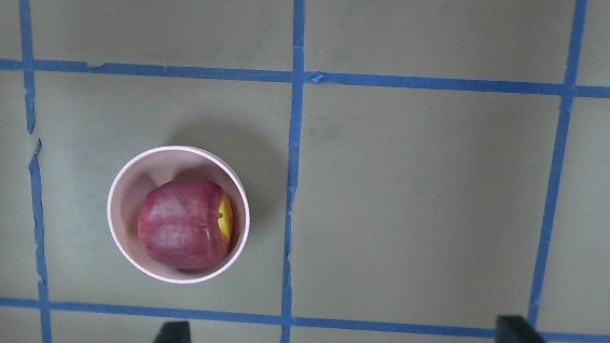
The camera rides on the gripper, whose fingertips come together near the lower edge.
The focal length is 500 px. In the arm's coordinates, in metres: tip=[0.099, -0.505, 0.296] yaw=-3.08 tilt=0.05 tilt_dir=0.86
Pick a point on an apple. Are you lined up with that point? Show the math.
Apple: at (186, 216)
Going straight down, the gripper lands at: (330, 168)
Offset right in the picture ≈ -0.117 m
Offset up in the picture ≈ -0.028 m
Picture right, in the arm's axes = (cos(yaw), sin(yaw)) = (cos(-3.08), sin(-3.08)) = (-0.998, -0.062)
Picture up, in the arm's axes = (-sin(yaw), cos(yaw)) = (0.062, -0.998)
Move = offset right × picture right + offset up × picture up = -0.117 × (-0.998, -0.062) + (-0.028) × (0.062, -0.998) = (0.115, 0.035) m
Goal = tip + move = (0.099, -0.505) + (0.115, 0.035) = (0.214, -0.470) m
Distance to move = √(0.115² + 0.035²) = 0.120 m
Lined up (within 0.02 m)? 0.120 ≥ 0.02, so no
